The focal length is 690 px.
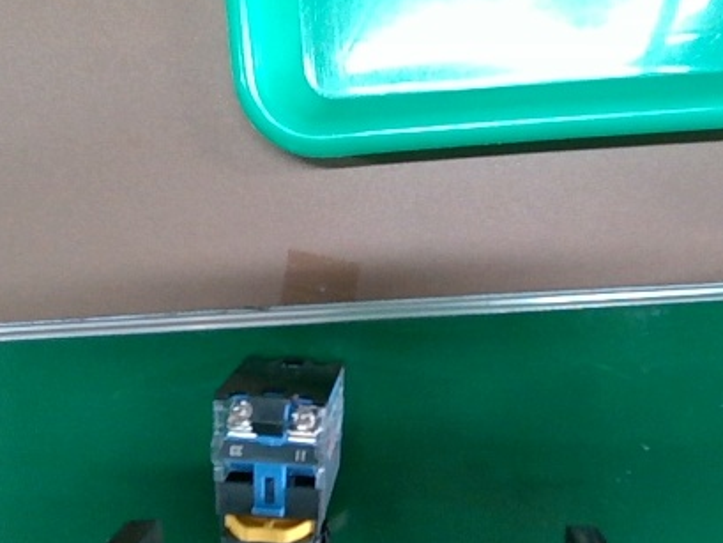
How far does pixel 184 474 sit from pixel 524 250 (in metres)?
0.146

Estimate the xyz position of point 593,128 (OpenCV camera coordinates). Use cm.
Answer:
(8.0, -4.9, 23.1)

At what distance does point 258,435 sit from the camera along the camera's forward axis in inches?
6.40

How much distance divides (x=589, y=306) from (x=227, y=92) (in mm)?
159

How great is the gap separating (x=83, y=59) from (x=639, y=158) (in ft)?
0.708

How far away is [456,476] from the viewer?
8.09 inches

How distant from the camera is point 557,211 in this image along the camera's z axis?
258mm

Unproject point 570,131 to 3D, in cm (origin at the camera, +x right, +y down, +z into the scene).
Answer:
(7.2, -4.8, 23.2)

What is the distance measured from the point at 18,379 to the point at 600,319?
0.179 metres

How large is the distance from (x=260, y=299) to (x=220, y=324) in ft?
0.226

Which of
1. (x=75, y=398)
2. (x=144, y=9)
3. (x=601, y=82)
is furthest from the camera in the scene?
(x=144, y=9)

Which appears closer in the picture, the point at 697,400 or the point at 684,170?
the point at 697,400

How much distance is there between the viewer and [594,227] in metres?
0.257

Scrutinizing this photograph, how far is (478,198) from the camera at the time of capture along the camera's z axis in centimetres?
26.2

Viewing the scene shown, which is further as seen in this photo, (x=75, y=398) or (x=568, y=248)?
(x=568, y=248)

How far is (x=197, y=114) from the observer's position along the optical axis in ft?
0.890

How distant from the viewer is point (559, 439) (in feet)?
0.657

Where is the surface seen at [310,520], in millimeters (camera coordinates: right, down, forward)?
(-13, 62, 168)

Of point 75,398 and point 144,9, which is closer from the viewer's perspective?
point 75,398

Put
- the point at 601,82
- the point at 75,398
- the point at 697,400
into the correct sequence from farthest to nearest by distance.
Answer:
the point at 601,82, the point at 75,398, the point at 697,400

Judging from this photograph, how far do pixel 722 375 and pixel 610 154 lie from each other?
97mm

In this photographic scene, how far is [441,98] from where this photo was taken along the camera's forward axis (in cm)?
25.2

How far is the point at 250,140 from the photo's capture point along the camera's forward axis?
270 mm
